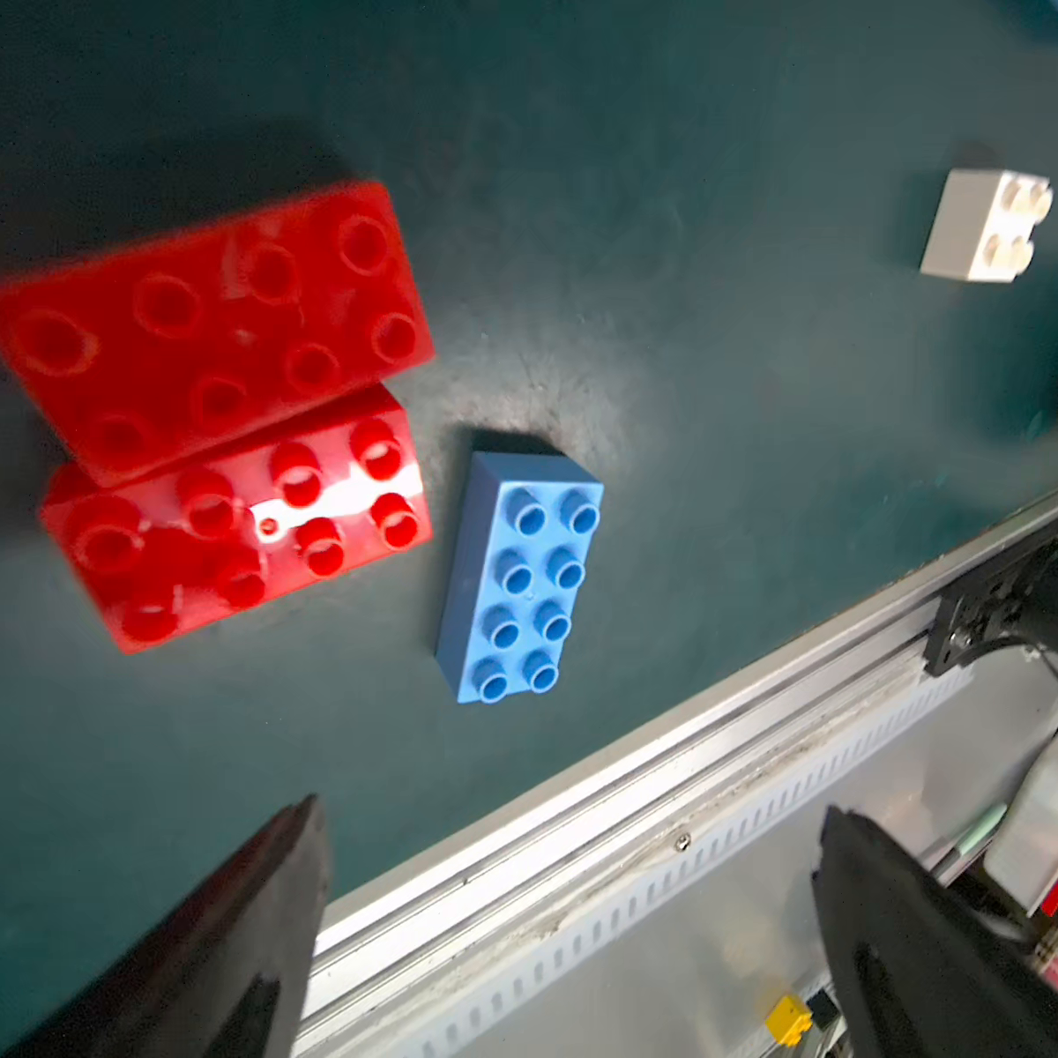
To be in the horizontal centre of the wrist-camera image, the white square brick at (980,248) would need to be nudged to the left.
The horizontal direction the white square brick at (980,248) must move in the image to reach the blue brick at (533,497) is left.
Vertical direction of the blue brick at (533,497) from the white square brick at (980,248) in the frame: down
